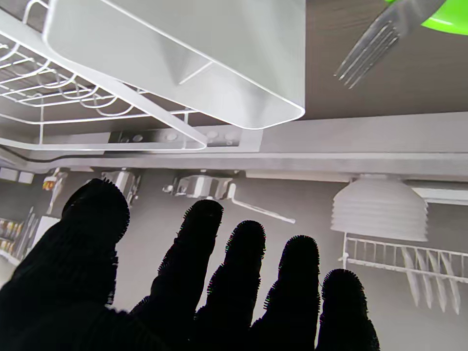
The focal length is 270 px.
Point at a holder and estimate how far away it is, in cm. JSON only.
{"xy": [192, 63], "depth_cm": 17.6}
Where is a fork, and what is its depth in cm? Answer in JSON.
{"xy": [376, 44], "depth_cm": 14.4}
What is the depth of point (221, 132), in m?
0.518
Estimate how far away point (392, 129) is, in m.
0.374
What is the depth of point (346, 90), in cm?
32.6
